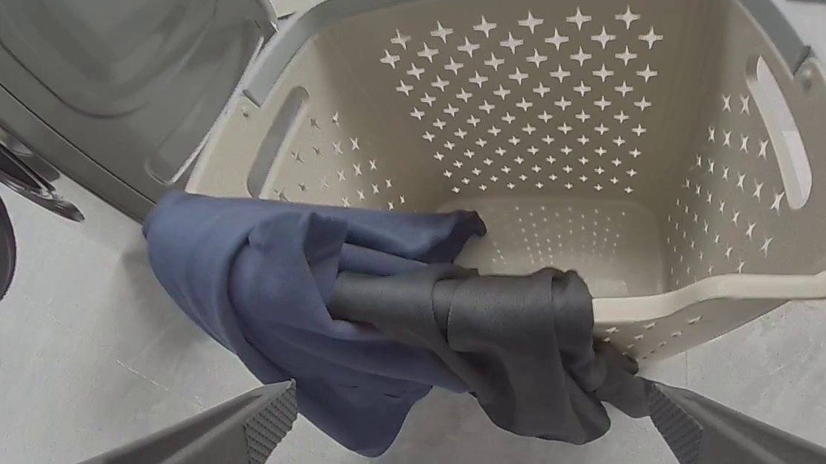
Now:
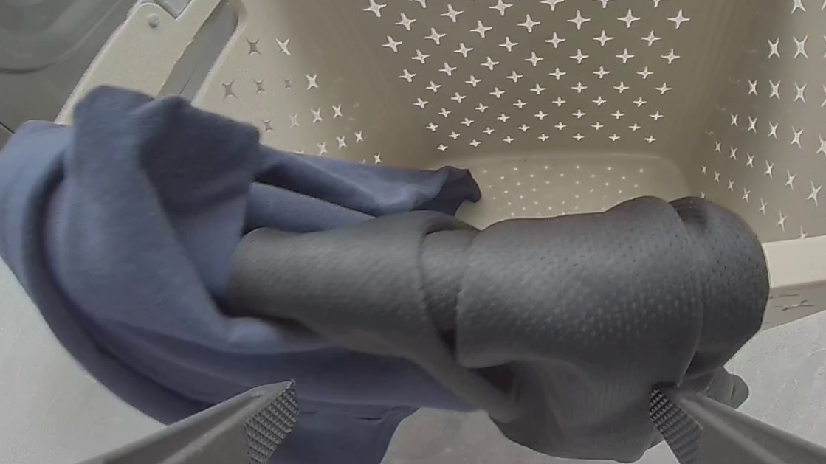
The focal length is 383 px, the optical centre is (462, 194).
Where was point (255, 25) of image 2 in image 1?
[314, 106]
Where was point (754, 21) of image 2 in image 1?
[700, 109]
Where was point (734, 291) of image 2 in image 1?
[577, 321]
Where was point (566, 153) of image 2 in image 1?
[560, 198]
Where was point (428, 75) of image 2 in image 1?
[445, 137]
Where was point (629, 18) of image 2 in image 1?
[603, 103]
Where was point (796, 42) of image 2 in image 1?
[724, 134]
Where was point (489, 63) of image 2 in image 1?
[494, 130]
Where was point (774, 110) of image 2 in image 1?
[711, 182]
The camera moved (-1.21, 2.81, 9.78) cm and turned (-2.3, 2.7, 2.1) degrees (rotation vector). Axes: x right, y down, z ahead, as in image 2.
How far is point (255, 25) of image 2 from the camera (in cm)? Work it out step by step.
In image 1: (314, 106)
Lens distortion: too large to triangulate
Depth by eye ≈ 23.5 cm
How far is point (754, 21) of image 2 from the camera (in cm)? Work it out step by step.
In image 1: (700, 109)
Lens distortion: too large to triangulate
Depth by eye ≈ 22.1 cm
